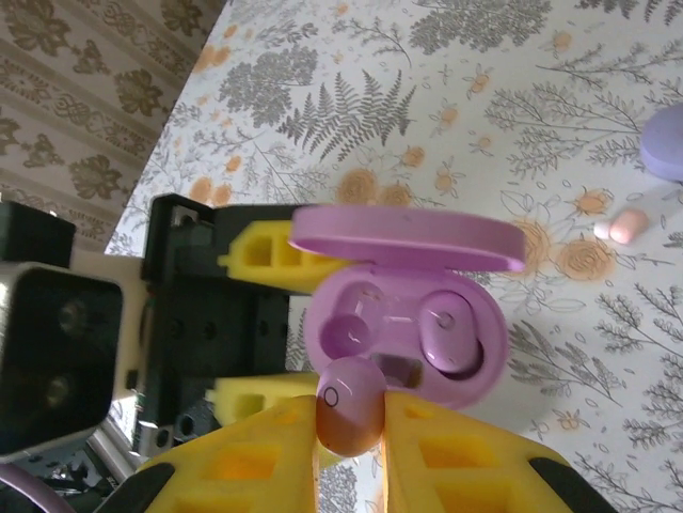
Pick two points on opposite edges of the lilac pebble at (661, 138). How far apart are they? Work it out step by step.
Actual span ≈ 3.8 cm
Edge pixels: (661, 110), (661, 177)
Span in the image = 177 - 110 = 67 px
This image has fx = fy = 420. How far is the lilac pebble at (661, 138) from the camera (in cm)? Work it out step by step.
Distance = focal length × actual span / span in the image = 420 × 3.8 / 67 = 23.8 cm
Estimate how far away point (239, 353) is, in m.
0.17
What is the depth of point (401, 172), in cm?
35.0
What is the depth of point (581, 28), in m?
0.30
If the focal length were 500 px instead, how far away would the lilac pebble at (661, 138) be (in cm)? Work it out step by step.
Distance = focal length × actual span / span in the image = 500 × 3.8 / 67 = 28.4 cm
